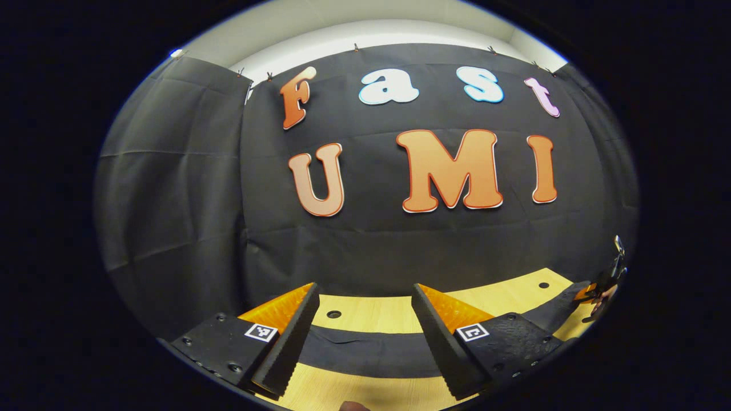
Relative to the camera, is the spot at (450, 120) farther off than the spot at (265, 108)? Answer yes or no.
No

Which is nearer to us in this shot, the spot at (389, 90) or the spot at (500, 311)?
The spot at (500, 311), I think.

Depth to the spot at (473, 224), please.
Looks like 60 centimetres.

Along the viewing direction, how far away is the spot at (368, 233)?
Around 67 centimetres.

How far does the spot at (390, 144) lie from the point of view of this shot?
The depth is 64 centimetres.

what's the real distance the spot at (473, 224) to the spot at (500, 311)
That's roughly 41 centimetres.

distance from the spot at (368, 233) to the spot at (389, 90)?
approx 70 centimetres

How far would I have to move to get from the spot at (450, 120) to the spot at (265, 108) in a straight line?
About 99 centimetres apart.

